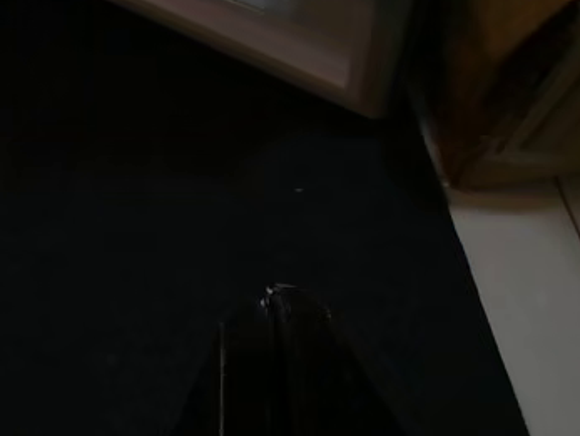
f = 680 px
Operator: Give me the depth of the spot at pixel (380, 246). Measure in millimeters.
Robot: Around 720 millimeters
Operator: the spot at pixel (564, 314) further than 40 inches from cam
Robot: No
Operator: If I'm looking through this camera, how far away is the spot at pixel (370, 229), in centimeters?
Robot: Around 72.4 centimeters
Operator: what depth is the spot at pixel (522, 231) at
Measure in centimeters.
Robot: Around 72.3 centimeters
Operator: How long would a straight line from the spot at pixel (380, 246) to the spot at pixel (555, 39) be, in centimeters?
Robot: Around 31.6 centimeters
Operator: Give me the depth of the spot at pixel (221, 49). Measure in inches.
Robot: Around 28.1 inches
